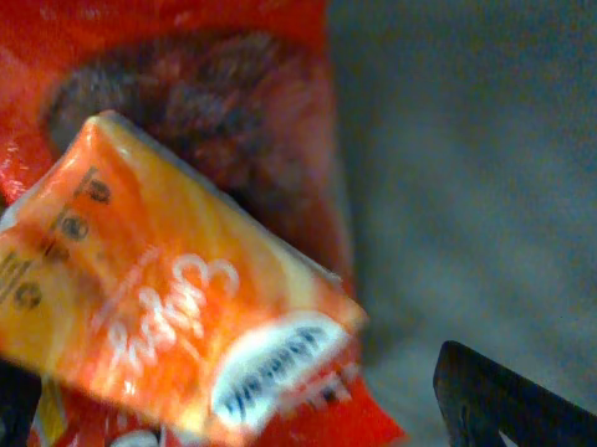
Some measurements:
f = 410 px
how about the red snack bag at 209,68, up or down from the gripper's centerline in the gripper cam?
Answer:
Up.
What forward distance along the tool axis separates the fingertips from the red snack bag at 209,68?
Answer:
0.037 meters.
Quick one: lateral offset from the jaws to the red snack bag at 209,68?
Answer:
Left: 0.007 meters.
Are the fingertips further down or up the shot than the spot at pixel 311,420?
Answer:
Up.
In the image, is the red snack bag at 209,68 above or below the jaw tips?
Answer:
Above.
